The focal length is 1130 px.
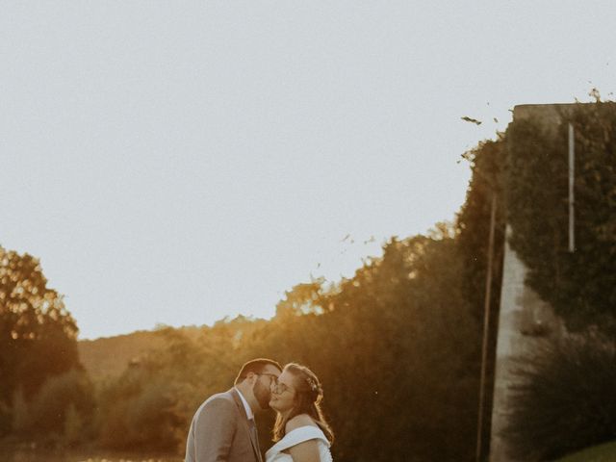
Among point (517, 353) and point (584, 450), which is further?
point (517, 353)

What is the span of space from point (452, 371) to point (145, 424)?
42.0 ft

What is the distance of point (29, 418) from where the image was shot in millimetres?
36750

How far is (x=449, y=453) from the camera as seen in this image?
23.3 m

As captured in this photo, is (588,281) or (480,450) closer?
(588,281)

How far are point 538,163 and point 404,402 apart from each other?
5.75m

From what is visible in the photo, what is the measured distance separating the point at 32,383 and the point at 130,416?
7362 mm

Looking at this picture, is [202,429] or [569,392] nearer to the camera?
[202,429]

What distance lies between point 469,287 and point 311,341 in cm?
346

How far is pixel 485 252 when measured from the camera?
22516 mm

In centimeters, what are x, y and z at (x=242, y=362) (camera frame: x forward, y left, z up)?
(2411, 140, -280)

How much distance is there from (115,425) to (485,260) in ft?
52.7

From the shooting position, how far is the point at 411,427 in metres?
22.8

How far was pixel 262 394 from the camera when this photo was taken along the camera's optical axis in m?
7.02

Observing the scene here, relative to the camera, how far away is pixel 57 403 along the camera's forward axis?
36844 mm

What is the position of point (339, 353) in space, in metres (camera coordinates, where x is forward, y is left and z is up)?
(22.80, -0.63, -2.47)

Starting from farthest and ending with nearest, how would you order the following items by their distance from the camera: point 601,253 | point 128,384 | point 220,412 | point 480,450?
point 128,384 > point 480,450 > point 601,253 > point 220,412

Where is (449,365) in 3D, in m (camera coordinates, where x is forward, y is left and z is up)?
(24.31, -3.03, -2.88)

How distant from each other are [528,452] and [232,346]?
34.7 ft

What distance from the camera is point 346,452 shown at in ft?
72.6

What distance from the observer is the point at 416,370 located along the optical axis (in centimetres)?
2338

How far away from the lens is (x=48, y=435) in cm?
3612

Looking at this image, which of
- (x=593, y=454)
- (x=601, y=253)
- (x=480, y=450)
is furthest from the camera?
(x=480, y=450)
